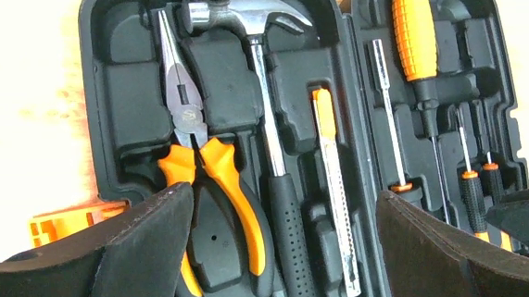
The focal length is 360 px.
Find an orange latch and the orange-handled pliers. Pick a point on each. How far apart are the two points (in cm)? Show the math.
Orange latch: pixel (66, 224), depth ~ 17.9 cm
Orange-handled pliers: pixel (214, 189), depth ~ 19.3 cm
Gap in the image plane ~ 7.3 cm
Depth gap = 19.3 - 17.9 = 1.4 cm
Straight-line distance = sqrt(gap in the image plane**2 + depth gap**2) = sqrt(7.3**2 + 1.4**2) = 7.4 cm
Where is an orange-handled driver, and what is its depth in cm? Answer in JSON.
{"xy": [416, 22], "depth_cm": 24.6}
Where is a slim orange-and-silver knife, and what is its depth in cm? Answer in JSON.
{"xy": [334, 186], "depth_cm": 21.9}
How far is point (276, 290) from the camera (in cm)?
20.8
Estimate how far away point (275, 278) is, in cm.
20.8
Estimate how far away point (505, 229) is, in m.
0.243
